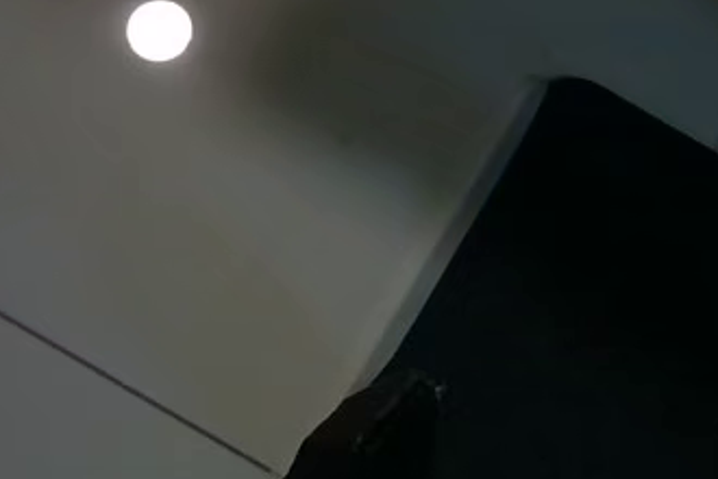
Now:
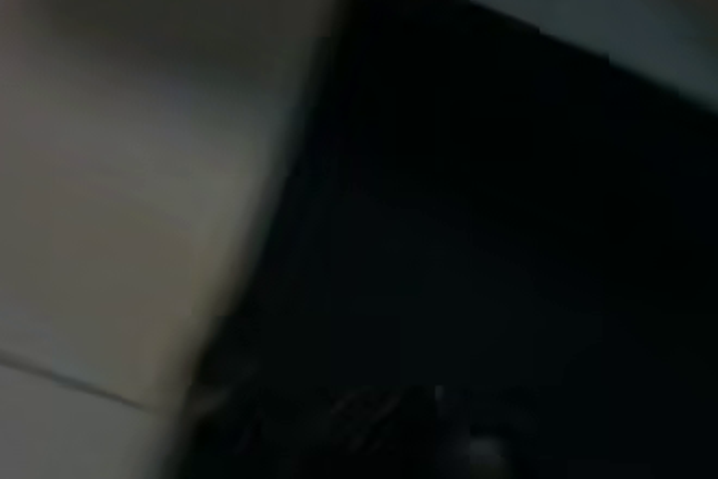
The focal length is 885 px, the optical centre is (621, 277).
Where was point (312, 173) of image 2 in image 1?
[482, 266]
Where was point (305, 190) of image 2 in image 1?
[473, 283]
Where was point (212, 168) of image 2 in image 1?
[387, 250]
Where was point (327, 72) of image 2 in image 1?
[512, 171]
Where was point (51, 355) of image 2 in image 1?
[199, 415]
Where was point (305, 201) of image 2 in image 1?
[472, 294]
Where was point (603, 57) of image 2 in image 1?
out of view
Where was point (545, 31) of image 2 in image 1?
out of view
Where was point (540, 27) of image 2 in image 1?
out of view
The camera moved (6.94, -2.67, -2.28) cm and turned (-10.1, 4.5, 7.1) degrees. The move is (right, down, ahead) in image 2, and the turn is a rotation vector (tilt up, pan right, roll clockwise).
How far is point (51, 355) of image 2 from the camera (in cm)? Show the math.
Same point in image 1: (199, 415)
Lens distortion: too large to triangulate
Estimated depth: about 60.3 cm
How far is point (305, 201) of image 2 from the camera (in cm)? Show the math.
Same point in image 1: (472, 294)
Lens distortion: small
Corrected for the turn = (472, 294) rotated by (10.1, -4.5, -7.1) degrees = (391, 159)
Shift in x = 391 - 305 = 86 px
Pixels from centre = 391 - 621 = -230 px
Depth = (focal length * move right - pixels from centre * move ahead) / shift = (885 * 6.94 - (-230) * (-2.28)) / 86 = (6141.9 - 524.4) / 86 = 5617.5 / 86 = 65.3 cm
